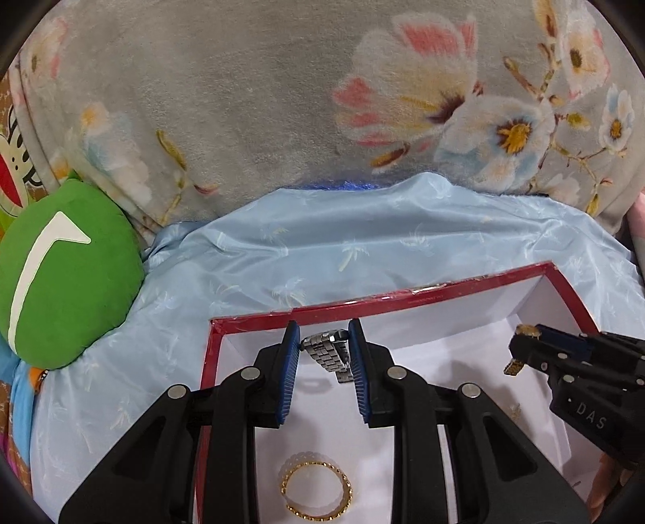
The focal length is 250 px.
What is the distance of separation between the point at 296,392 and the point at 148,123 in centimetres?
35.4

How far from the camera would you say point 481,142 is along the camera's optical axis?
263 millimetres

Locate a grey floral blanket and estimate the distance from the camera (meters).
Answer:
(282, 101), 0.232 meters

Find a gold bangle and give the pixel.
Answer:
(317, 494)

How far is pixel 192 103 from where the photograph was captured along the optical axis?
21.4cm

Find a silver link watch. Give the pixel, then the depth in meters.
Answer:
(329, 355), 0.119 meters

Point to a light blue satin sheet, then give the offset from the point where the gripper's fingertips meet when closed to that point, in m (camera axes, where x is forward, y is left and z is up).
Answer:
[363,242], offset (0.174, -0.051, 0.059)

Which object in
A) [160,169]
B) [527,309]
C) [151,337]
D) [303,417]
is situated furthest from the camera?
[160,169]

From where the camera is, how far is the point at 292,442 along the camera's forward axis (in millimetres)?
171

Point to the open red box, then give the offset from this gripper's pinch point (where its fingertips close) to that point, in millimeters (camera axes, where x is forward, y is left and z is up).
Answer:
(403, 296), offset (40, -58, 10)

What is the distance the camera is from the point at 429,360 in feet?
0.705

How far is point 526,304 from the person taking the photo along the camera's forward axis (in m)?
0.214

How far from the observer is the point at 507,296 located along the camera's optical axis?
7.82 inches

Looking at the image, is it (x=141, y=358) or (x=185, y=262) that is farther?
(x=185, y=262)

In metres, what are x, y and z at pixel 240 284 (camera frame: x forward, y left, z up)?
(0.288, 0.100, -0.027)

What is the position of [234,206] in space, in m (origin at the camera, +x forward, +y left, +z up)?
(0.342, 0.130, 0.080)

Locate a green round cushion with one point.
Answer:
(65, 274)

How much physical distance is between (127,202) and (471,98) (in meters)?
0.524

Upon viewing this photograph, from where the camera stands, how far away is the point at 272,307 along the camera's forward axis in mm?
271

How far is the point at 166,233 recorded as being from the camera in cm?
36.4

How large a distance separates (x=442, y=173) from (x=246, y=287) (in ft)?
1.017

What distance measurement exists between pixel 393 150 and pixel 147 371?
16.10 inches

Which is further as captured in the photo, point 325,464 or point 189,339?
point 189,339
